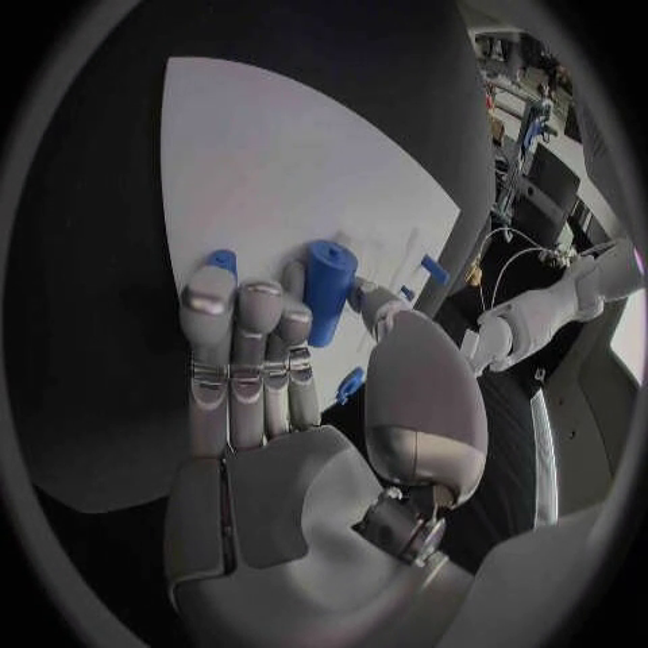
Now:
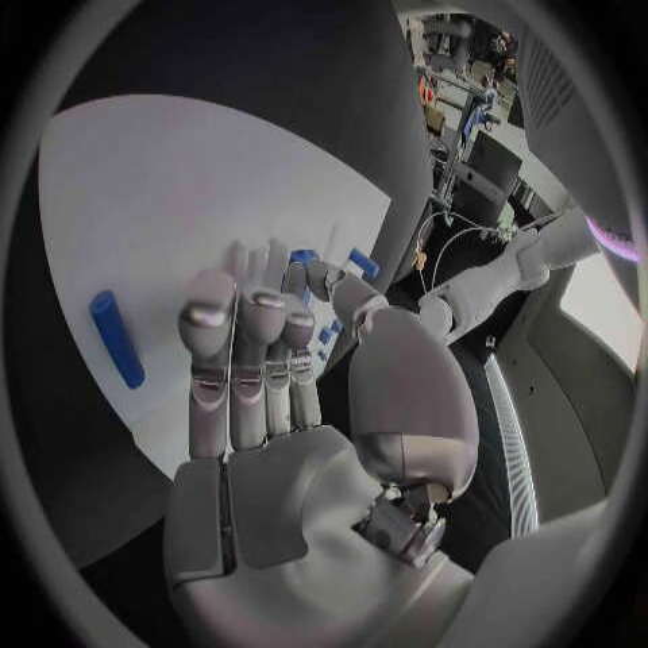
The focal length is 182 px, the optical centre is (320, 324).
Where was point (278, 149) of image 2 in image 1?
[380, 151]
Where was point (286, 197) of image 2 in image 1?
[381, 196]
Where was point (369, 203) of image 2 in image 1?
[438, 210]
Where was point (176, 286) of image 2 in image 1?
[279, 260]
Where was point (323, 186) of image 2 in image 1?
[409, 191]
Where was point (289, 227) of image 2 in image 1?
[379, 225]
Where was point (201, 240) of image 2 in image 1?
[309, 222]
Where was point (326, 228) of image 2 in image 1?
[406, 231]
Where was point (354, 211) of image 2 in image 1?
[430, 218]
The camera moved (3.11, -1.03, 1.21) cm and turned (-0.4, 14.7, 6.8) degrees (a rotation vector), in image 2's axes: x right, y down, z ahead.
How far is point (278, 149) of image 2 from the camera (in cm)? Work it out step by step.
Match in image 1: (380, 151)
Lens distortion: too large to triangulate
Depth by eye ≈ 9.7 cm
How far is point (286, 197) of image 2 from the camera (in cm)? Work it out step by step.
Match in image 1: (381, 196)
Lens distortion: too large to triangulate
Depth by eye ≈ 12.5 cm
